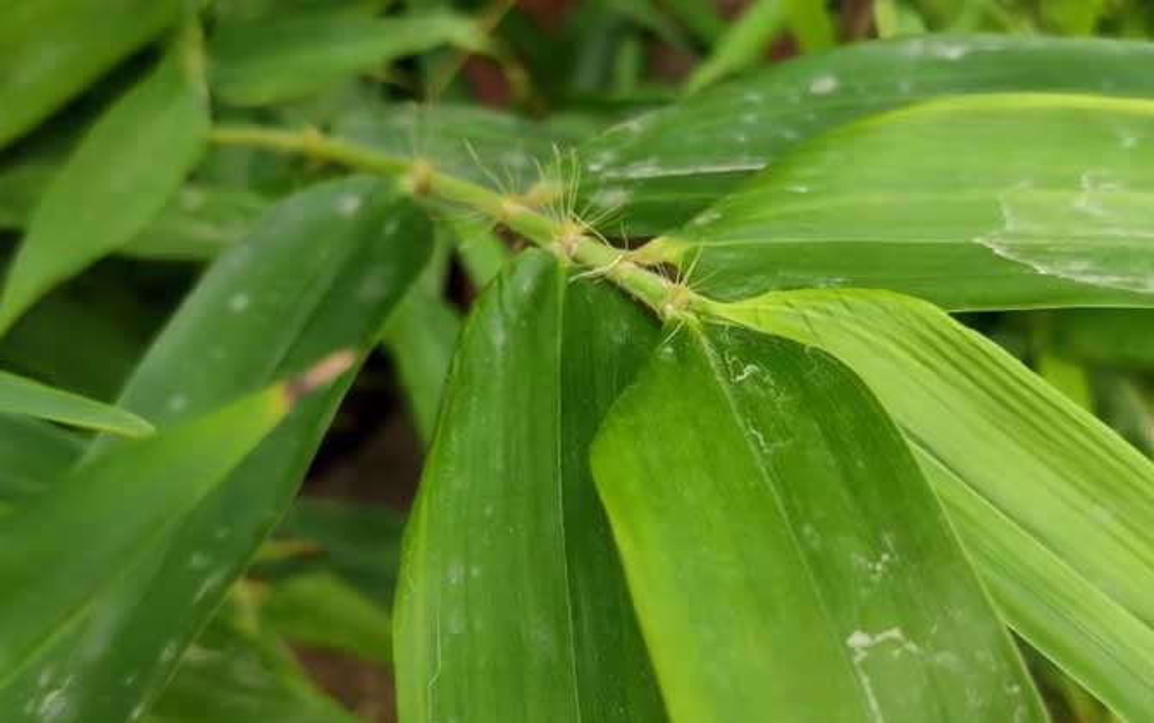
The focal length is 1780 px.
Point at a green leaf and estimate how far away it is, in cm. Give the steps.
Pixel: (321, 50)
Edges: (214, 67), (476, 26)
Apparent span = sqrt((476 - 214)^2 + (67 - 26)^2) = 265 px
Real span: about 5.2 cm
Distance = focal length * real span / apparent span = 1780 * 5.2 / 265 = 34.9 cm
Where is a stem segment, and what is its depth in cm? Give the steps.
Pixel: (479, 202)
Edges: (217, 126), (696, 298)
Apparent span = sqrt((696 - 217)^2 + (298 - 126)^2) = 509 px
Real span: about 7.5 cm
Distance = focal length * real span / apparent span = 1780 * 7.5 / 509 = 26.2 cm
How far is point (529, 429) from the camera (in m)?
0.229
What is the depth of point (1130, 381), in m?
0.277
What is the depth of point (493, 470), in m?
0.226
